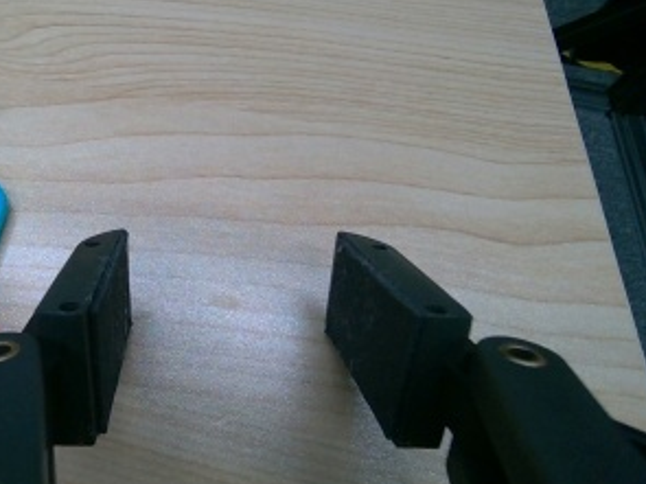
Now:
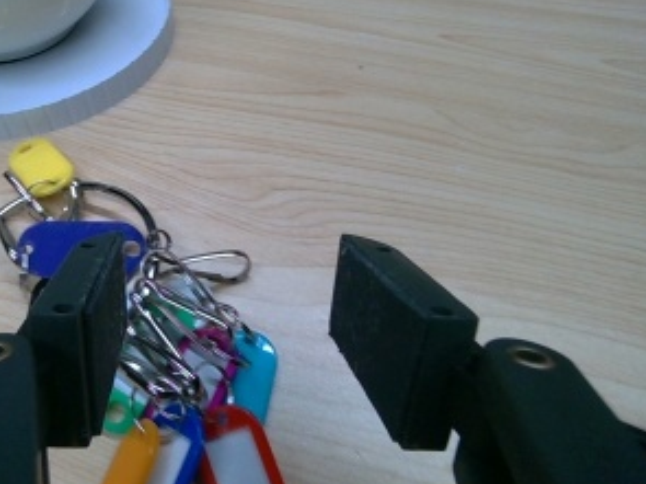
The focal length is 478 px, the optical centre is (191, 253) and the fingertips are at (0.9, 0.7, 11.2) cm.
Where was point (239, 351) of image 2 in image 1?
out of view
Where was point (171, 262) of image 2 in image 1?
out of view
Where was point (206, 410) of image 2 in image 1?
out of view
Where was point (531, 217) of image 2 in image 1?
[328, 34]
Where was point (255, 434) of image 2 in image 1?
out of view
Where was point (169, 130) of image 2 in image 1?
out of view
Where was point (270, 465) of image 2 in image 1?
out of view
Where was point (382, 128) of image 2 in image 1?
out of view
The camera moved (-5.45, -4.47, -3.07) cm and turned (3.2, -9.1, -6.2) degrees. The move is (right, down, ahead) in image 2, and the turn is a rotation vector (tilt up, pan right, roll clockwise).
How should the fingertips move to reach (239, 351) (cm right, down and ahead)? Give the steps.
In image 1: out of view, so can't triangulate
Estimated depth ≈ 15.8 cm
Right of the camera = (x − centre x) × depth / focal length = (239 − 191) × 15.8 / 478 = 1.6 cm
Down from the camera = (y − centre y) × depth / focal length = (351 − 253) × 15.8 / 478 = 3.2 cm
From the fingertips = (right, down, depth) − fingertips = (1.6, 3.2, 15.8) − (0.9, 0.7, 11.2) = (0.7, 2.5, 4.6) cm
Between the fingers? no
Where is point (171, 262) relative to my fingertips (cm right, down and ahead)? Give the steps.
In image 1: out of view, so can't triangulate
Estimated depth ≈ 16.8 cm
Right of the camera = (x − centre x) × depth / focal length = (171 − 191) × 16.8 / 478 = -0.7 cm
Down from the camera = (y − centre y) × depth / focal length = (262 − 253) × 16.8 / 478 = 0.3 cm
From the fingertips = (right, down, depth) − fingertips = (-0.7, 0.3, 16.8) − (0.9, 0.7, 11.2) = (-1.6, -0.4, 5.6) cm
Between the fingers? no
